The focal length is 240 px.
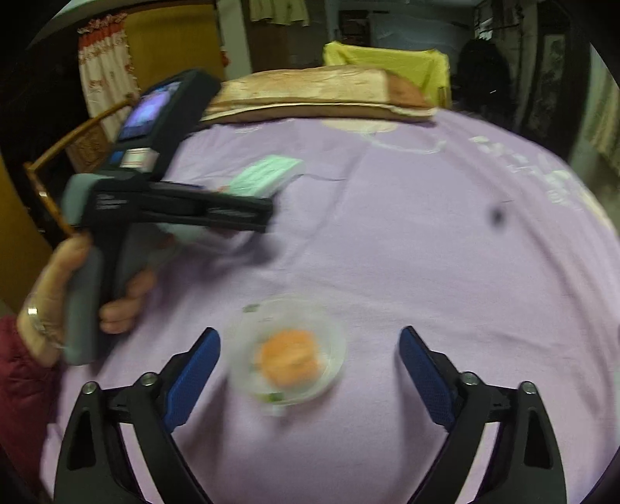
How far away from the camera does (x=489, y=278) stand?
150 millimetres

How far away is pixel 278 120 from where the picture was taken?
0.425 metres

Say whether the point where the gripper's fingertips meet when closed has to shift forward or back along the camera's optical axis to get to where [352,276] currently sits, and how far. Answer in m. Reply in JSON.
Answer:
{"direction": "forward", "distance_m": 0.035}

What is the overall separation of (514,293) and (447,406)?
13.8 centimetres

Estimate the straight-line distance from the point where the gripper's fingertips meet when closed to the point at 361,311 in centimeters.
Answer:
3.5

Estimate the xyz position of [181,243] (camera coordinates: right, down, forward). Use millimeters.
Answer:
(-124, -20, 202)

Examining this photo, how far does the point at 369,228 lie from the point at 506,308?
131 millimetres

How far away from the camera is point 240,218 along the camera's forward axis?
145mm

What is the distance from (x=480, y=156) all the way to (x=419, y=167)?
15.4cm

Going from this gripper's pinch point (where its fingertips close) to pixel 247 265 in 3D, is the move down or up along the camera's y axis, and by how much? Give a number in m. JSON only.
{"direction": "up", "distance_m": 0.036}

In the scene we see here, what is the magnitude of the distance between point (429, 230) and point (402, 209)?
3.4 centimetres

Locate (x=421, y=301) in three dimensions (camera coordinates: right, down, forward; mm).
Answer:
(73, 25, 145)

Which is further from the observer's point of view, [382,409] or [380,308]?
[380,308]

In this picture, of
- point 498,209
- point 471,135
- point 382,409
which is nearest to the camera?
point 382,409

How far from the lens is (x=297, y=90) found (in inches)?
15.36

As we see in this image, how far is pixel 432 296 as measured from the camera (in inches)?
5.77

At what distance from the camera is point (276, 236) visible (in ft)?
0.643

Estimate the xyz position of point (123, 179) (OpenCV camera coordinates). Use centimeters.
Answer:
(-10.0, -4.5, 9.1)

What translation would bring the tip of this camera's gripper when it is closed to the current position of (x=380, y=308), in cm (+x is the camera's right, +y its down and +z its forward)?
(4.3, -0.9, 1.6)

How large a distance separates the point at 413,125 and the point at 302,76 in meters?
0.255

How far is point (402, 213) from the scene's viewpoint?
0.668 ft

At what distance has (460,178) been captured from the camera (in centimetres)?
24.2

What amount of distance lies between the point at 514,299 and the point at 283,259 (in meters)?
0.187

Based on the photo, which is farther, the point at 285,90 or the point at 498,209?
the point at 285,90

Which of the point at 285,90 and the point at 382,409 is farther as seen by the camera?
the point at 285,90

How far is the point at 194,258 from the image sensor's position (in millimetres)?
187

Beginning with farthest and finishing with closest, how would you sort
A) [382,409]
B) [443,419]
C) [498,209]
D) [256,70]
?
1. [256,70]
2. [498,209]
3. [382,409]
4. [443,419]
